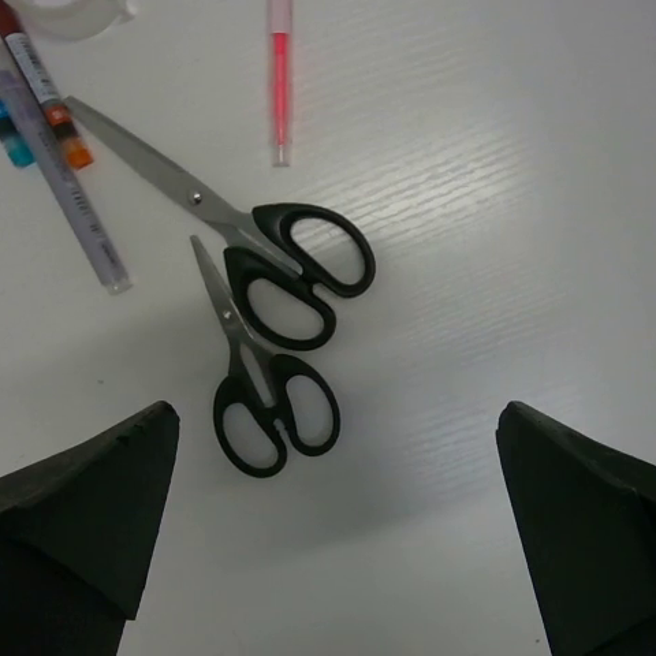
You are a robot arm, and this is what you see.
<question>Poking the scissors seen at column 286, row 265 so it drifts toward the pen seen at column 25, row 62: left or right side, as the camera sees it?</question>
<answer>Right</answer>
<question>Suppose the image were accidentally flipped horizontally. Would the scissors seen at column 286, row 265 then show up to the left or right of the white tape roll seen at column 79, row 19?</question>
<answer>Left</answer>
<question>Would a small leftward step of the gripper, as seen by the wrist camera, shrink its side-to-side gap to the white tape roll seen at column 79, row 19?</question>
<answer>Yes</answer>
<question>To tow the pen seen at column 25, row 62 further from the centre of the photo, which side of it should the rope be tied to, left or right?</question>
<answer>Left</answer>
